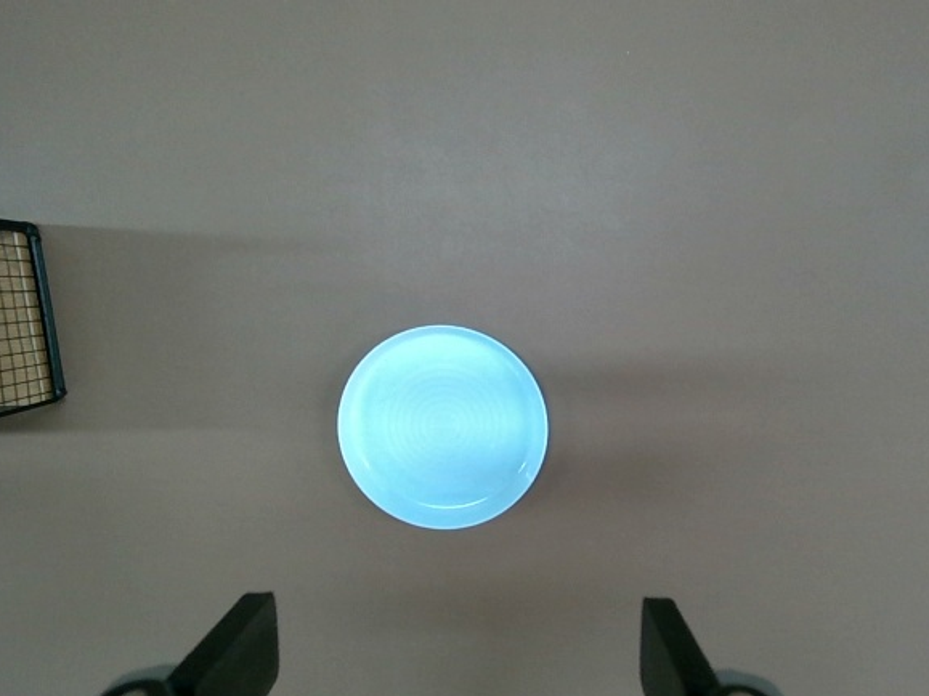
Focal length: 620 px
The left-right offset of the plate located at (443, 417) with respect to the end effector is 0.042 m to the left.
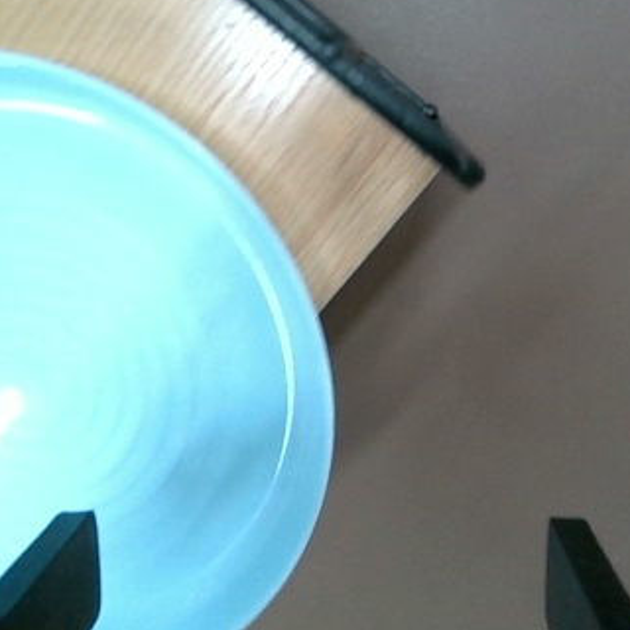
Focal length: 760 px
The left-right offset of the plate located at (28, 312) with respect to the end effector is 0.088 m to the left.
